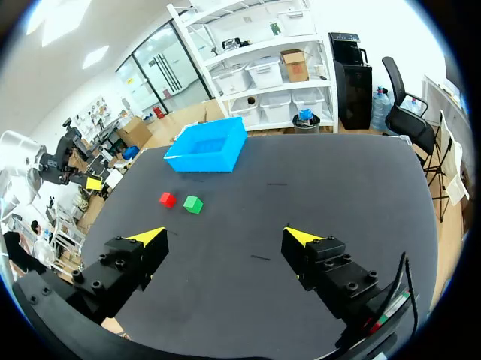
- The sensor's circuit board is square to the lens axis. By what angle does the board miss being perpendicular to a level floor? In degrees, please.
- 46 deg
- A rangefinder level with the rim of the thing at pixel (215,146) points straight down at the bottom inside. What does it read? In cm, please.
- 6.9 cm
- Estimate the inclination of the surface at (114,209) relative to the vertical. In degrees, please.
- 90 deg
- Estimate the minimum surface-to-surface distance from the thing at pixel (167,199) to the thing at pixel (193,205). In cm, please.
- 6.4 cm
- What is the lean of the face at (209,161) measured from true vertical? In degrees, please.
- 2 deg
